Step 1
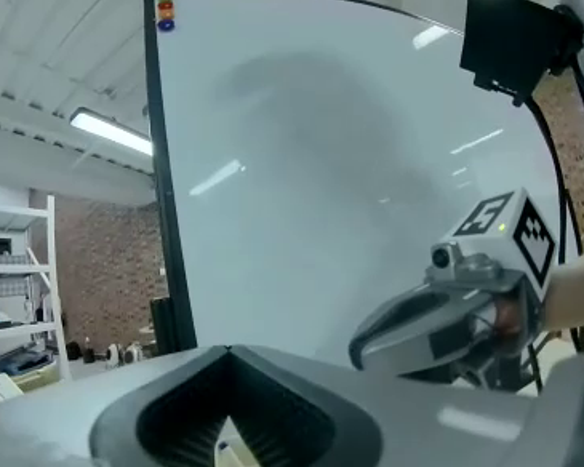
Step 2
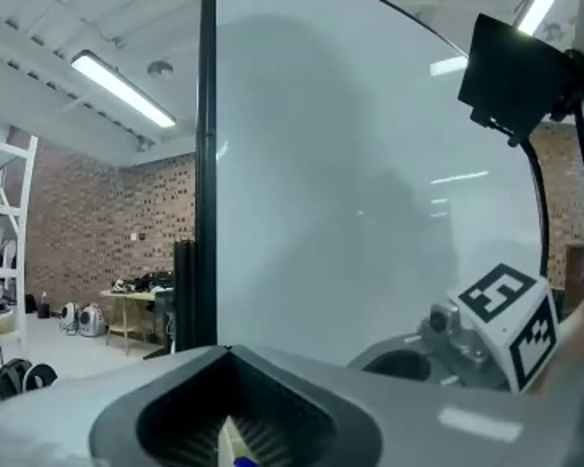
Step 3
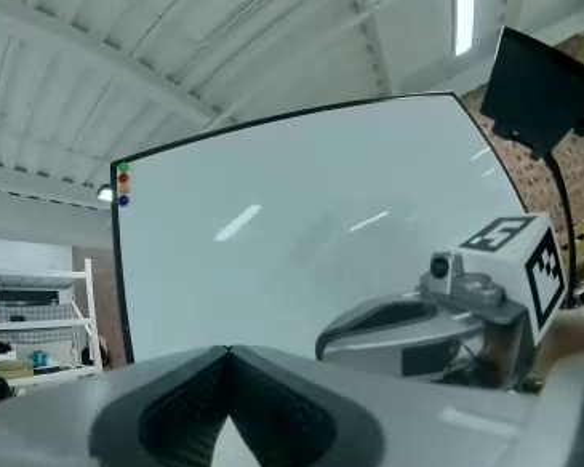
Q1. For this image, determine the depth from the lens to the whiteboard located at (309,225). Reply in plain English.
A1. Seen from the camera, the whiteboard located at (309,225) lies at a depth of 548 mm.

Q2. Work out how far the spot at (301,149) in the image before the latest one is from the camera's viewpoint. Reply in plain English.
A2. The distance from the camera to the spot at (301,149) in the image before the latest one comes out to 281 mm.

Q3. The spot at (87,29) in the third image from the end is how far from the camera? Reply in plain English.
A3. Judging by eye, the spot at (87,29) in the third image from the end is 857 mm from the camera.

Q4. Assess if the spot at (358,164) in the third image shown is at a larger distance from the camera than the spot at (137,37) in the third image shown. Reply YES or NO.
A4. NO

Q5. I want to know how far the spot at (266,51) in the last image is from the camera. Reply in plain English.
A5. In camera coordinates, the spot at (266,51) in the last image has a depth of 1506 mm.

